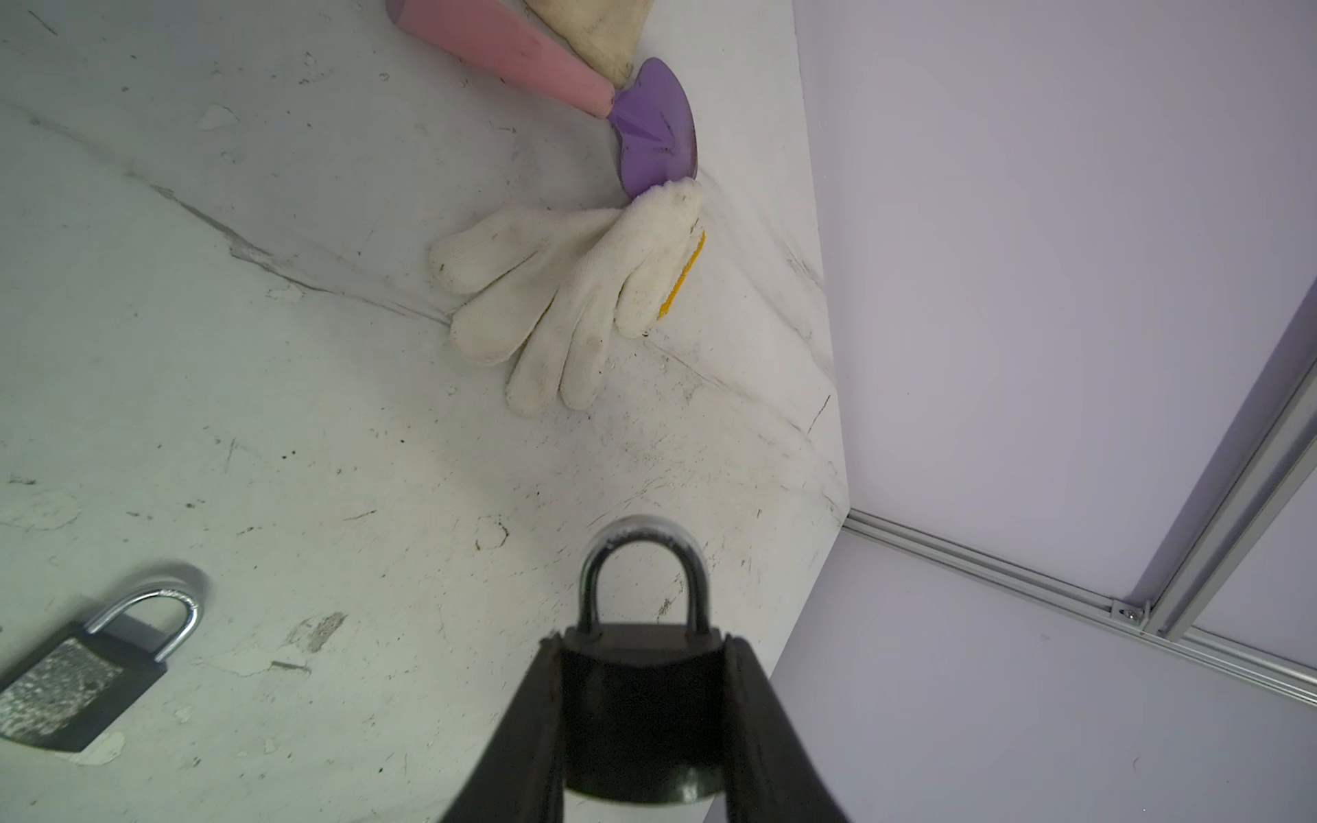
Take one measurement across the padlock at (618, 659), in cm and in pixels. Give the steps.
Actual size ~ 3.0 cm
Opposite edges: (562, 660), (722, 659)
Size in the image = sqrt((722 - 562)**2 + (660 - 659)**2) = 160 px
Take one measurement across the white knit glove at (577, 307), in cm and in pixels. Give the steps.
Actual size ~ 10.5 cm
Opposite edges: (563, 214), (592, 400)
Size in the image = sqrt((592 - 563)**2 + (400 - 214)**2) = 188 px
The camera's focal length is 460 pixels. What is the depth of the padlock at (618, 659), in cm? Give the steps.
Depth = focal length * actual size / size in the image = 460 * 3.0 / 160 = 8.6 cm
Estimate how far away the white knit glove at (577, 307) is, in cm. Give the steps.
Depth = focal length * actual size / size in the image = 460 * 10.5 / 188 = 25.7 cm
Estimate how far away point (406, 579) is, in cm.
23.6
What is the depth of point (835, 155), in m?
0.471
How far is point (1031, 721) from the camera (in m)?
0.589
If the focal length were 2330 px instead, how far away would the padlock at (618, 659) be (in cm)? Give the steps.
Depth = focal length * actual size / size in the image = 2330 * 3.0 / 160 = 43.7 cm
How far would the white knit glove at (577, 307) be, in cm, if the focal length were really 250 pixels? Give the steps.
Depth = focal length * actual size / size in the image = 250 * 10.5 / 188 = 14.0 cm
